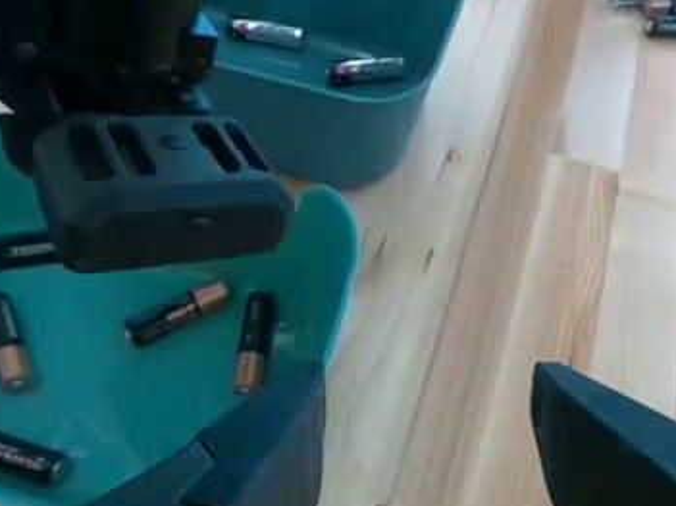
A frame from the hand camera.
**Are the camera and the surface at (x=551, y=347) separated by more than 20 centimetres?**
yes

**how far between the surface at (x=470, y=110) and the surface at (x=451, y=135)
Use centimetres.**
It comes to 2.8 centimetres.

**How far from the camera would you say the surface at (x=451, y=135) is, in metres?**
About 0.390 metres from the camera.

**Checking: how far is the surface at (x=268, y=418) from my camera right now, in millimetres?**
81 millimetres or so.

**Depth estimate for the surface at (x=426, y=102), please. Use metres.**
It's roughly 0.405 metres from the lens.

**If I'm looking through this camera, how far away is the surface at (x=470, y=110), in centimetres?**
I'd say 40.3 centimetres.

